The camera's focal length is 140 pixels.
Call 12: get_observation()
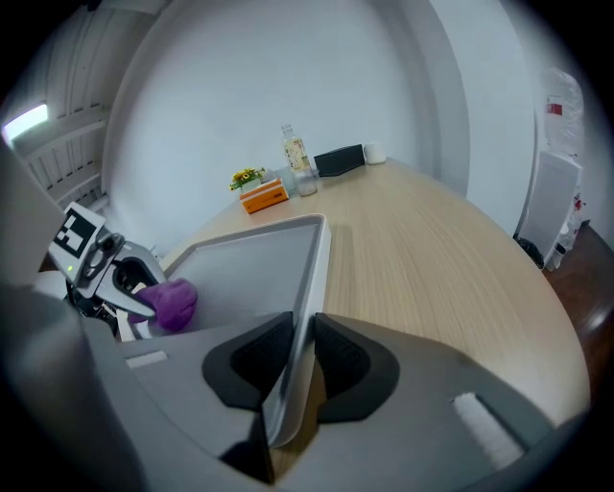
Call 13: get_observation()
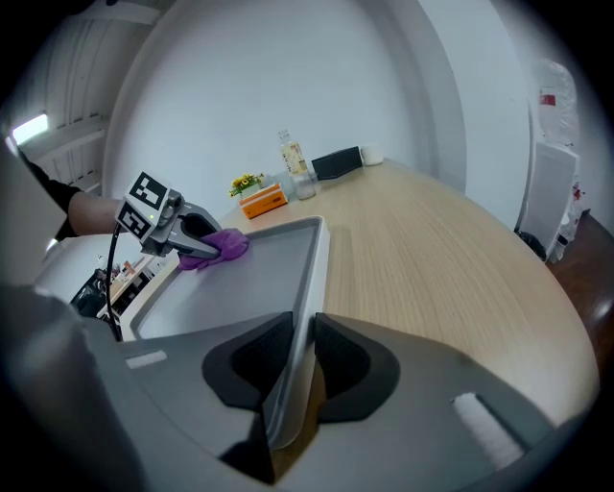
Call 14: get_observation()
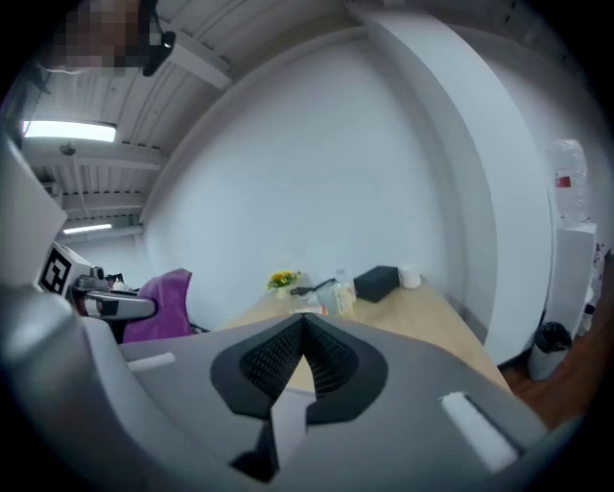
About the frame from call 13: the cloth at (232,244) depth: 0.238 m
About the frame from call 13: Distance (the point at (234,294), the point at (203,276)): 0.129 m
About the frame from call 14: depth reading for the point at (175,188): 1.410 m
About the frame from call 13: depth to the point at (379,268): 0.141 m
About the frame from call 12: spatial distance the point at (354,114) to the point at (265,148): 0.536 m
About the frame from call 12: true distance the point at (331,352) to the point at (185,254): 0.374 m
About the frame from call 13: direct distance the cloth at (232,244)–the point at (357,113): 0.834 m
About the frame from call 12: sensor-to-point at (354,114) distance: 0.568 m
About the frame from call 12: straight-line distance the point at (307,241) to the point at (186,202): 1.509 m
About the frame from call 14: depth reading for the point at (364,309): 0.548 m
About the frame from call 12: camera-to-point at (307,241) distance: 0.199 m
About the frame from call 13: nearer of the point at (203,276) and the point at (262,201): the point at (203,276)
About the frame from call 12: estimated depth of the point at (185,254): 0.288 m
